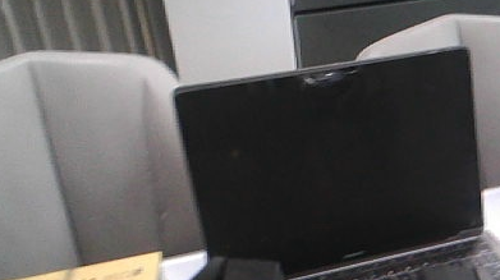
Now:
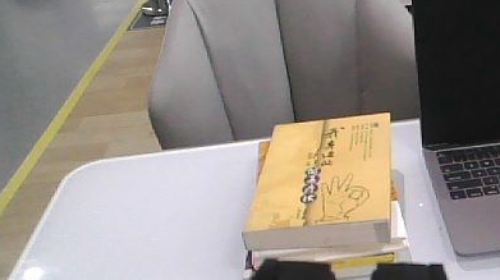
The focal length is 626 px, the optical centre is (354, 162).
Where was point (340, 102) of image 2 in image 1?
[135, 229]
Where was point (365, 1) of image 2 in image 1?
[154, 108]
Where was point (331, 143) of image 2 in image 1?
out of view
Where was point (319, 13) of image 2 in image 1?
[98, 125]
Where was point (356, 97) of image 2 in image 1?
[154, 221]
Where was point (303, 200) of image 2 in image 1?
out of view
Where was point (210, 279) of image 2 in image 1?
out of view
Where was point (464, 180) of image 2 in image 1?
out of view
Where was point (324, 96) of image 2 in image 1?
[113, 223]
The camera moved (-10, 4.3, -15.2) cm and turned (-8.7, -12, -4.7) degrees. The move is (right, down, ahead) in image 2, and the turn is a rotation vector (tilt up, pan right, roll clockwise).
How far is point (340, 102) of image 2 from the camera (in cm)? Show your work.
Match in image 1: (135, 229)
Lens distortion: small
Corrected for the turn = (135, 229) rotated by (8.7, 12, 4.7) degrees = (274, 120)
Shift in x = 274 - 340 = -66 px
Pixels from centre = 274 - 354 = -80 px
Depth = (focal length * move right - pixels from centre * move ahead) / shift = (626 * (-10) - (-80) * (-15.2)) / (-66) = (-6260 - 1216) / (-66) = -7476 / (-66) = 113.3 cm
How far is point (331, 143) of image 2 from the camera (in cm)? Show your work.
Match in image 1: out of view, so can't triangulate
Depth by eye ~ 72.4 cm
